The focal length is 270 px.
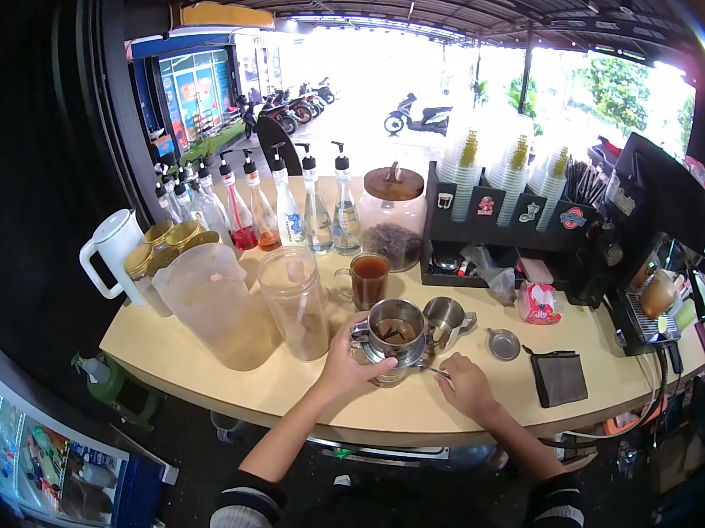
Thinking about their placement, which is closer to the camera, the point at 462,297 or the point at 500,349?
the point at 500,349

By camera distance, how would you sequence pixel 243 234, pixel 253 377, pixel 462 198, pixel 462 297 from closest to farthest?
pixel 253 377 < pixel 462 198 < pixel 462 297 < pixel 243 234

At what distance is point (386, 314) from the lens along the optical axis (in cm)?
39.8

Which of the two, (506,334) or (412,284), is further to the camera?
(412,284)

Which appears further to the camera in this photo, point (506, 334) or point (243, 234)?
point (243, 234)

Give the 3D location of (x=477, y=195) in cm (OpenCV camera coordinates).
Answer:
(24.0, -13.4, 46.9)

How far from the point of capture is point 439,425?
382 mm

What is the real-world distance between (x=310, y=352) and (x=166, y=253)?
0.36 m

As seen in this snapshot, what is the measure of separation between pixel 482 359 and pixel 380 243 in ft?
1.12

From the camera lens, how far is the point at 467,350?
1.559ft

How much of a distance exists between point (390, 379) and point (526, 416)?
281 millimetres

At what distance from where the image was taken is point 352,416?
1.312 ft

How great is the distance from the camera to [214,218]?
586 millimetres

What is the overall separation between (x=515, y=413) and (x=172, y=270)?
0.64m

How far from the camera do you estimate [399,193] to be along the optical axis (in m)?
0.49

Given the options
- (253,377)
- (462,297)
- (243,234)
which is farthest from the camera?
(243,234)

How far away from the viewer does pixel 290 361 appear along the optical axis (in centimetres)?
48.6

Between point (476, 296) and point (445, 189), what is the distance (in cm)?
26.1

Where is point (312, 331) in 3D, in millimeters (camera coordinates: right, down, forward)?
(-71, 118, 463)

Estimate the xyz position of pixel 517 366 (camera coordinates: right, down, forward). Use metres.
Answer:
(0.327, 0.202, 0.436)

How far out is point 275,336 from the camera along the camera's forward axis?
514 millimetres

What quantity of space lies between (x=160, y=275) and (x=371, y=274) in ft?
1.19

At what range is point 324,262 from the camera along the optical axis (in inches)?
26.44
